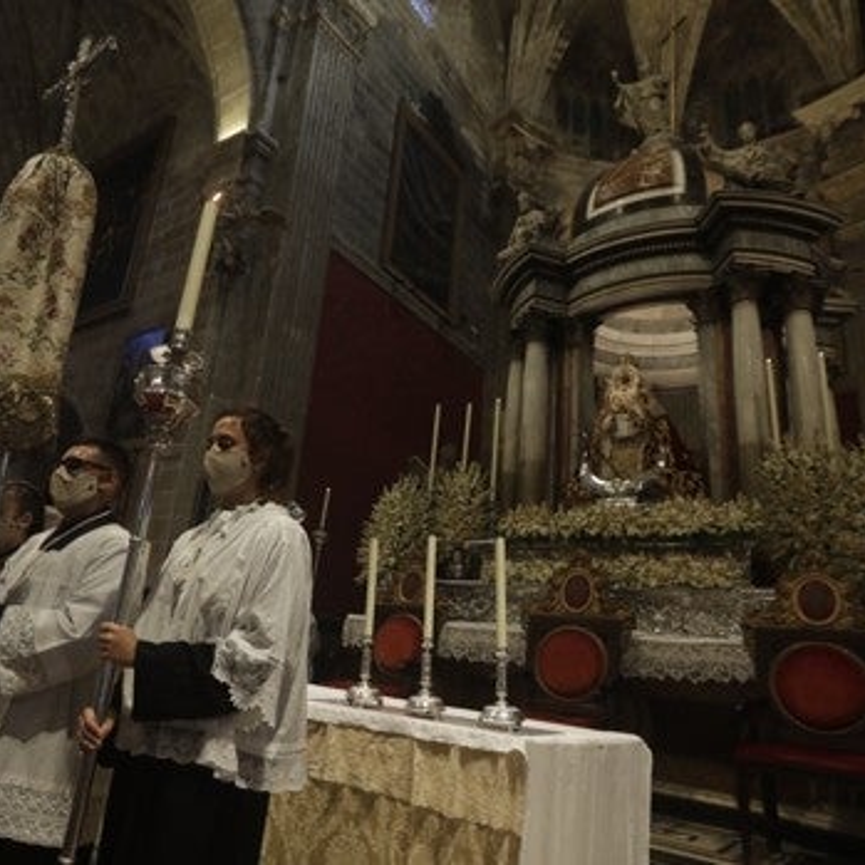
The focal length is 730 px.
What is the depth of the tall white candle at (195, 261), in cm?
167.2
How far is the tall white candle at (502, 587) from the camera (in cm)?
237.7
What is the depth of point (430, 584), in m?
2.486
